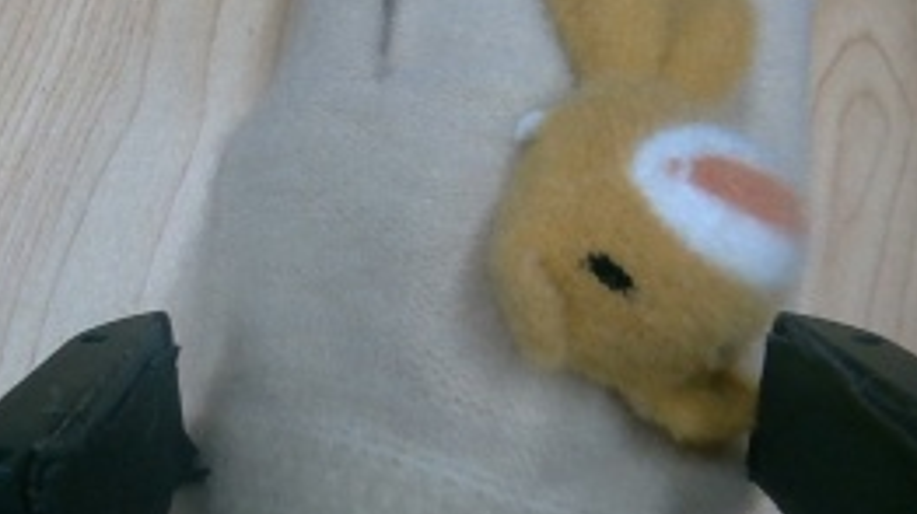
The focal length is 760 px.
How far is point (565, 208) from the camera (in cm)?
8.7
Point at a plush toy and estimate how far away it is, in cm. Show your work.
Position in the image: (649, 222)
Opposite edges: (519, 162), (801, 217)
Span in the image = √((801 - 519)² + (217 - 162)²) = 287 px
Real span ≈ 3.4 cm
Distance from the camera = focal length × real span / span in the image = 760 × 3.4 / 287 = 9.0 cm
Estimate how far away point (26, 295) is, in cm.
13.5
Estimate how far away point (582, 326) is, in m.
0.089
